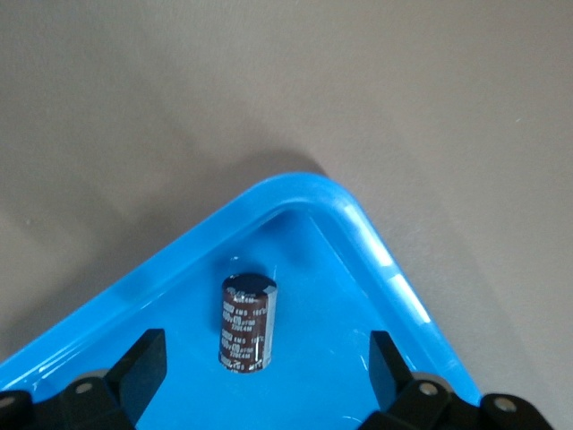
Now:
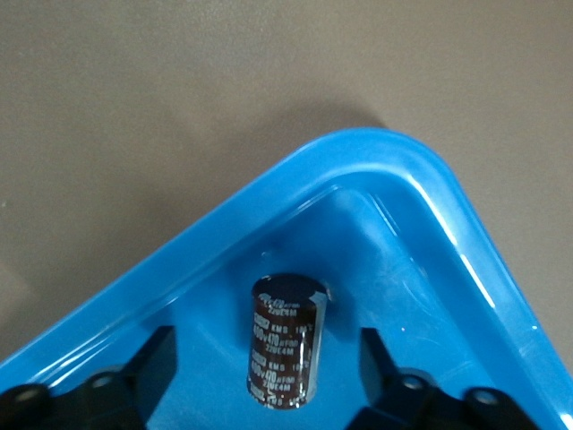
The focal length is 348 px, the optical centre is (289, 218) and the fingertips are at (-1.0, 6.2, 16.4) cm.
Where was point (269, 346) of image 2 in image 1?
[234, 325]
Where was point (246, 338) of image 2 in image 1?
[218, 322]
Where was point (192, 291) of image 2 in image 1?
[176, 287]
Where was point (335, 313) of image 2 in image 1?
[285, 303]
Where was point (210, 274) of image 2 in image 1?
[190, 274]
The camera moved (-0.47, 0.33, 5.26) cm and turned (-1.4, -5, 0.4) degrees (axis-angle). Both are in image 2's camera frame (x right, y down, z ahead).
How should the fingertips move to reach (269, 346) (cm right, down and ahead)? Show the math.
In image 1: (234, 325)
Lens distortion: small
Without the rotation = (234, 325) rotated by (1.4, 5, -0.4) degrees = (266, 315)
Shift in y = 315 - 346 = -31 px
Pixels from centre = 315 - 218 = 97 px
Depth = (focal length · move down - pixels from centre · move ahead) / shift = (348 · 0.33 - 97 · 5.26) / (-31) = (114.84 - 510.22) / (-31) = -395.38 / (-31) = 12.8 cm
Right of the camera = (x - centre x) · depth / focal length = (269 - 289) · 12.8 / 348 = -0.7 cm
Down from the camera = (y - centre y) · depth / focal length = (346 - 218) · 12.8 / 348 = 4.7 cm
From the fingertips = (right, down, depth) - fingertips = (-0.7, 4.7, 12.8) - (-1.0, 6.2, 16.4) = (0.3, -1.5, -3.6) cm
Is that point where the fingertips would close? no
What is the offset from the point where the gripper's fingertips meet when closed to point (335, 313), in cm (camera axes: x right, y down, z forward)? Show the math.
In image 1: (285, 303)
Lens distortion: small
Without the rotation = (285, 303) rotated by (1.4, 5, -0.4) degrees = (316, 294)
Shift in x = 316 - 335 = -19 px
Pixels from centre = 316 - 289 = 27 px
Depth = (focal length · move right - pixels from centre · move ahead) / shift = (348 · (-0.47) - 27 · 5.26) / (-19) = (-163.56 - 142.02) / (-19) = -305.58 / (-19) = 16.1 cm
Right of the camera = (x - centre x) · depth / focal length = (335 - 289) · 16.1 / 348 = 2.1 cm
Down from the camera = (y - centre y) · depth / focal length = (313 - 218) · 16.1 / 348 = 4.4 cm
From the fingertips = (right, down, depth) - fingertips = (2.1, 4.4, 16.1) - (-1.0, 6.2, 16.4) = (3.1, -1.8, -0.3) cm
Is that point where the fingertips would close? maybe
